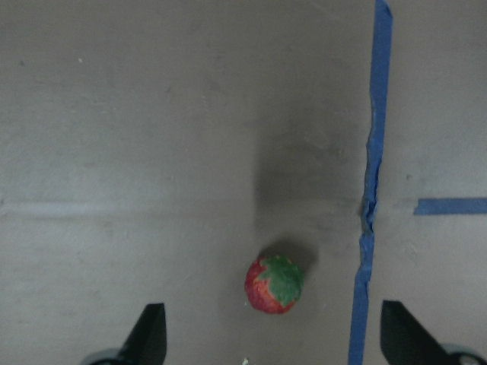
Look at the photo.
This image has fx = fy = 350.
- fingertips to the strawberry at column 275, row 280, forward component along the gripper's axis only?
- 2.7 centimetres
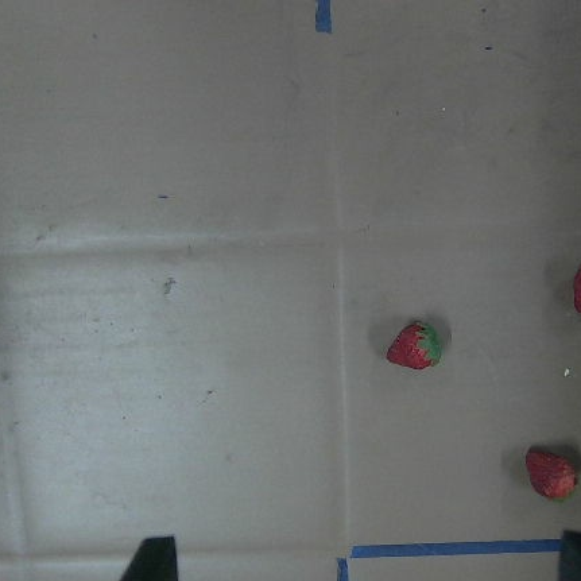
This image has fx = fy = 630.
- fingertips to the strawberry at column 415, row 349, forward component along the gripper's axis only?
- 26.1 centimetres
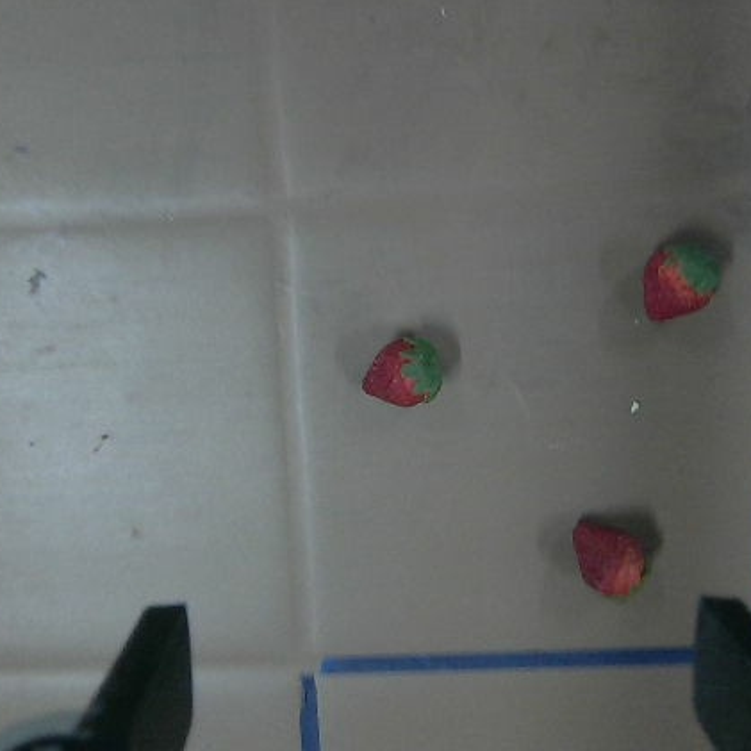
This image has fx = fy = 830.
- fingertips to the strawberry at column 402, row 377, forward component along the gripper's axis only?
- 20.9 centimetres
